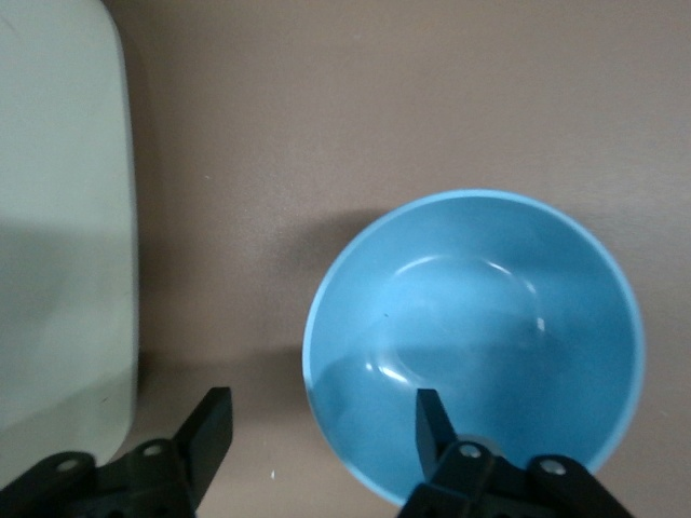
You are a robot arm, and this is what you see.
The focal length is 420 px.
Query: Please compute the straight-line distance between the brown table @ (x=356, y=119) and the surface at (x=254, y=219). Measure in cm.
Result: 7.5
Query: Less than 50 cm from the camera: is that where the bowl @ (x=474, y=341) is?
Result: yes
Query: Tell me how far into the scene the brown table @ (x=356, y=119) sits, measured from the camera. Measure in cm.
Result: 21.6
